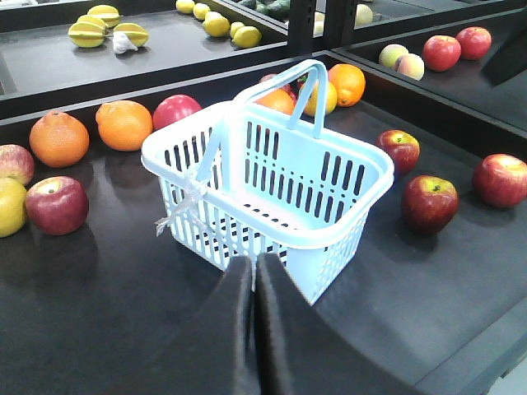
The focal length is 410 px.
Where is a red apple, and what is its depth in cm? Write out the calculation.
Pixel: (58, 205)
Edges: (48, 178), (66, 233)
Span in pixels = √((66 − 48)² + (233 − 178)²) = 58 px
Actual span ≈ 8.3 cm
Depth = focal length × actual span ÷ span in pixels = 410 × 8.3 ÷ 58 = 58.7 cm
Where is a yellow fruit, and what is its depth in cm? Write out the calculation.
Pixel: (13, 217)
Edges: (13, 179), (13, 233)
Span in pixels = 233 − 179 = 54 px
Actual span ≈ 7.6 cm
Depth = focal length × actual span ÷ span in pixels = 410 × 7.6 ÷ 54 = 57.7 cm
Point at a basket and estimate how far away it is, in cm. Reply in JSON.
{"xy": [257, 180], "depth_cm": 64.0}
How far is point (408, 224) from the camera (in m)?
0.59
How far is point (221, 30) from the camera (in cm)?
129.8
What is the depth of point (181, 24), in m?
1.42
